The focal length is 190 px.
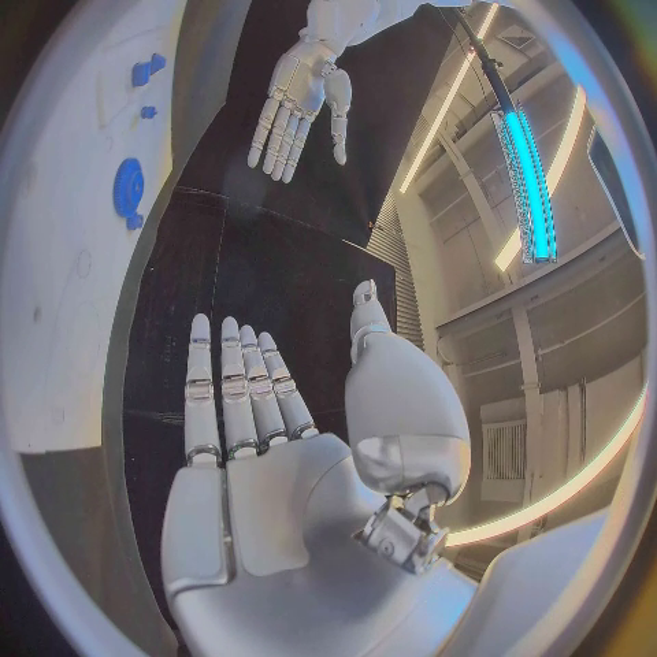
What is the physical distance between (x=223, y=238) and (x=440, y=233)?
2.64 metres

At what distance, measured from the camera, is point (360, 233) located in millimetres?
1083

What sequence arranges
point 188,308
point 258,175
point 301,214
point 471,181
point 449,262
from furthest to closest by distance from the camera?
1. point 449,262
2. point 471,181
3. point 301,214
4. point 258,175
5. point 188,308

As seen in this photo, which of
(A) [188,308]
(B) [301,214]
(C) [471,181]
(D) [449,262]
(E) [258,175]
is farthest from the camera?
(D) [449,262]

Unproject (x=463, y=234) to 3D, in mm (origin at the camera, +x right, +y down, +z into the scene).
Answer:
(1790, -951, 1845)

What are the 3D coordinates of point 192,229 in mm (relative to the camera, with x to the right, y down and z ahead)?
(-474, -289, 544)

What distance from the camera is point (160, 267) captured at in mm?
472

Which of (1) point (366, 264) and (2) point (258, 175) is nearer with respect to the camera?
(2) point (258, 175)

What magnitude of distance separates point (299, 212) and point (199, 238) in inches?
18.91

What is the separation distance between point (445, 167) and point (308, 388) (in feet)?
9.68

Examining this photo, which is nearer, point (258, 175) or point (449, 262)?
point (258, 175)

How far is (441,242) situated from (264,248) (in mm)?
2441

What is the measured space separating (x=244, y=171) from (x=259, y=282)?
0.39 meters

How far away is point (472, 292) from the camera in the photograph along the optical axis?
1.71 meters

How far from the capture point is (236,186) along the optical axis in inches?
25.16

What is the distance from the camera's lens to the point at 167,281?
0.48 meters

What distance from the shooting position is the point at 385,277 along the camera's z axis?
114.3 centimetres

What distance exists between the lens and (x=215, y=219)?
0.60m

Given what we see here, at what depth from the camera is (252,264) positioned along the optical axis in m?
0.67

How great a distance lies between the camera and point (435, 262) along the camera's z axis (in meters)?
2.02

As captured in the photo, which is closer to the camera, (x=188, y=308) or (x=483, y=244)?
(x=188, y=308)

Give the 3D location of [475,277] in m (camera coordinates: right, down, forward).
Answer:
(1.777, -0.474, 1.690)

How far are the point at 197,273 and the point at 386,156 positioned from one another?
1.05 meters
